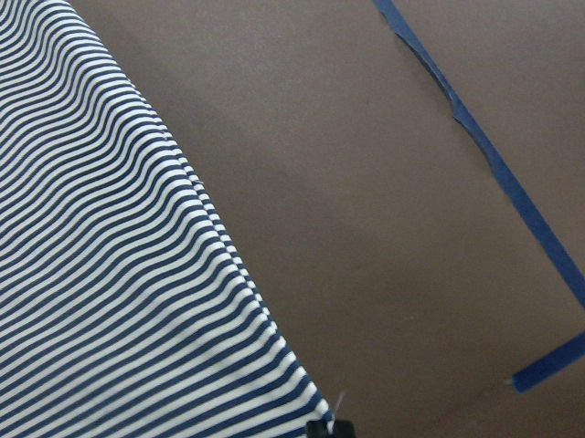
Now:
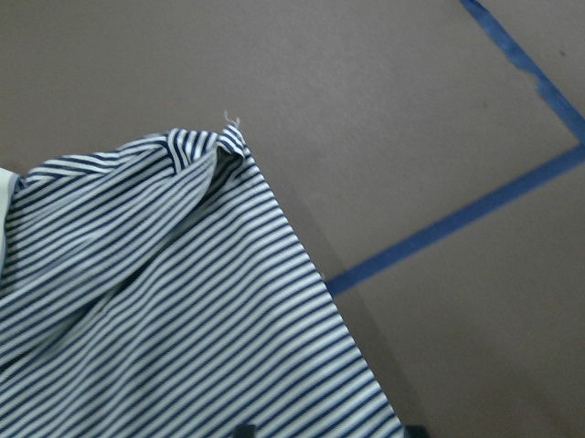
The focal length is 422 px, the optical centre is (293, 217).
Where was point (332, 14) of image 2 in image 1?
out of view
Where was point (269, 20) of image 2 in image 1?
out of view
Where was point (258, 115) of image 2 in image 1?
out of view
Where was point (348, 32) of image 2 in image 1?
out of view
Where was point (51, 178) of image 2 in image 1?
out of view
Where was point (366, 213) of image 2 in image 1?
out of view
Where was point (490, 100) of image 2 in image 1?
out of view
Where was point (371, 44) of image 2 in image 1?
out of view
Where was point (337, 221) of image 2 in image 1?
out of view
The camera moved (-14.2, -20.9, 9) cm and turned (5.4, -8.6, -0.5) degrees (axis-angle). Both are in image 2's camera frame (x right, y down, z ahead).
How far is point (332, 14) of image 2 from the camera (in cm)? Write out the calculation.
In image 1: out of view, so can't triangulate
Depth ≈ 29.0 cm
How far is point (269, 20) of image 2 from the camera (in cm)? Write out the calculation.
In image 1: out of view, so can't triangulate
Depth ≈ 29.8 cm
